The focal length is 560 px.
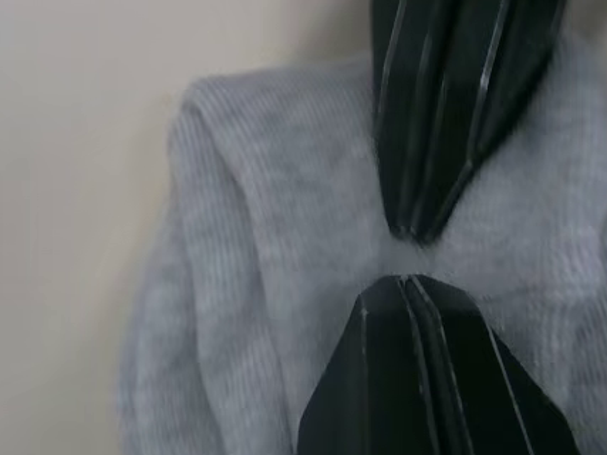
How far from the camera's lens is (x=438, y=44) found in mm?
98

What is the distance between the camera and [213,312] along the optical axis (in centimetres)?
9.0

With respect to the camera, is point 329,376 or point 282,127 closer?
point 329,376

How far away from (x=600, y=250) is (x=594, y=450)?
0.030 meters

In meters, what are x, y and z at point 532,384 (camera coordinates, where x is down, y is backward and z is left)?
(0.019, -0.065, -0.027)

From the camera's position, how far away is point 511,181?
0.098 meters

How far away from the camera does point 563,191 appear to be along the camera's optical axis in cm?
9.2

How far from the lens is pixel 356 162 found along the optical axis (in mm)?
106

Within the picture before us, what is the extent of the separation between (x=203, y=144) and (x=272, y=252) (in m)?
0.027

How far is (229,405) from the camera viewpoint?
0.083m

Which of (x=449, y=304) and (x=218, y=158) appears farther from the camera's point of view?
(x=218, y=158)

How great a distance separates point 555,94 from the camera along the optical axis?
0.333 feet

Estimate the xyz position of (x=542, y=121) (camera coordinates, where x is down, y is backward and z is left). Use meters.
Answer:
(-0.020, -0.101, -0.044)

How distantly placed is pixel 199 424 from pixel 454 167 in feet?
0.196

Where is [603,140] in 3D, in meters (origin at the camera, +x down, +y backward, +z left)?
(-0.015, -0.093, -0.052)

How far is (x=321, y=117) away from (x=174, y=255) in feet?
0.127

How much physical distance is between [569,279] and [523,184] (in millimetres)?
22

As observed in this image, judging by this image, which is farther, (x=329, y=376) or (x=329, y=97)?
(x=329, y=97)

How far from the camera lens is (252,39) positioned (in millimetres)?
136

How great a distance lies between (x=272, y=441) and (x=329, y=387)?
14 millimetres

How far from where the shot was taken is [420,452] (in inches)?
2.21
